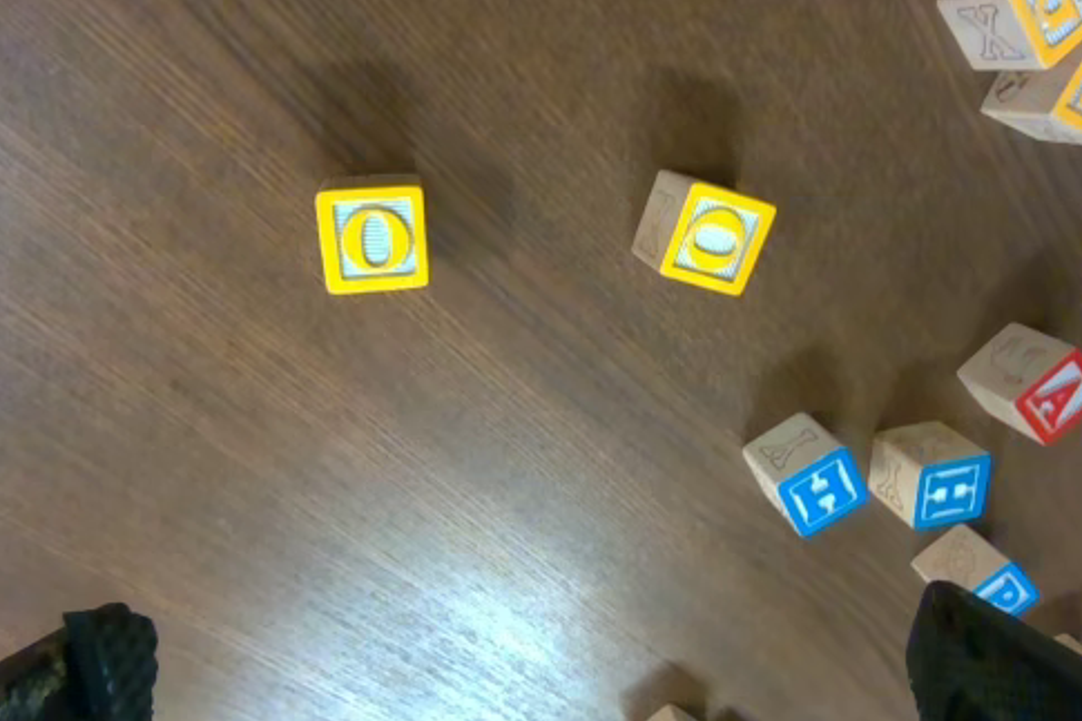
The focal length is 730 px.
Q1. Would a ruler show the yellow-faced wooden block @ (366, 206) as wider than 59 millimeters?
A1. No.

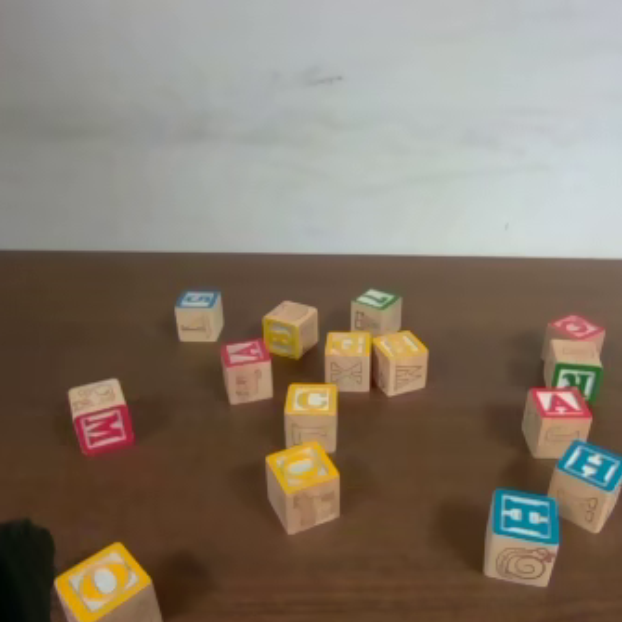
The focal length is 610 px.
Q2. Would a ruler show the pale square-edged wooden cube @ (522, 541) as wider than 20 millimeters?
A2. Yes.

